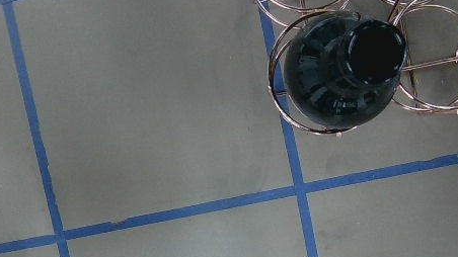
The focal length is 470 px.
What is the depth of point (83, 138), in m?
0.46
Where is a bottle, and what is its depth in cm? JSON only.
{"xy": [347, 58], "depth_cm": 19.2}
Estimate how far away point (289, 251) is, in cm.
46.0
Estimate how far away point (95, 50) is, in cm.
45.1
